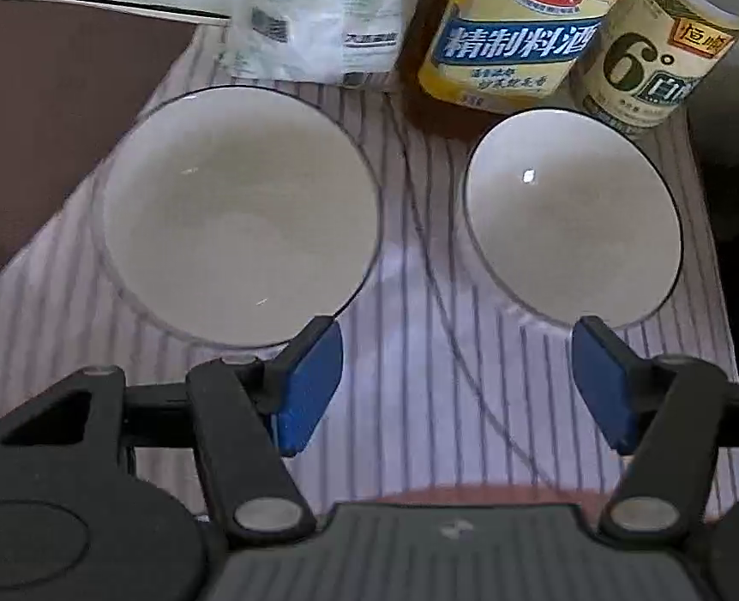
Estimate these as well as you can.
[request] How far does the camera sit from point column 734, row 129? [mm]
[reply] 415
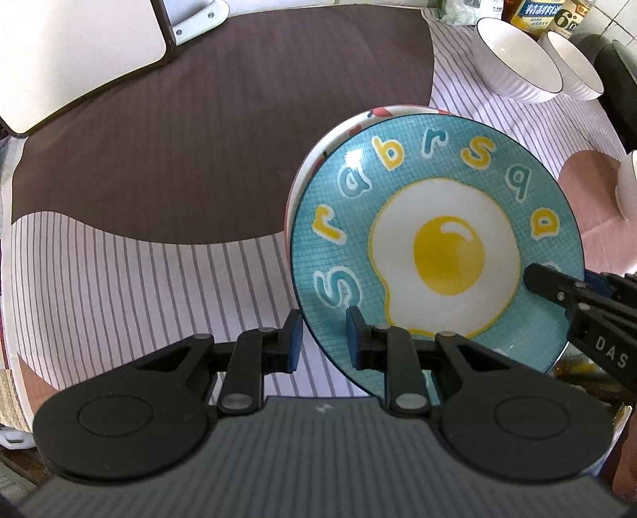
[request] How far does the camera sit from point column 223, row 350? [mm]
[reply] 90
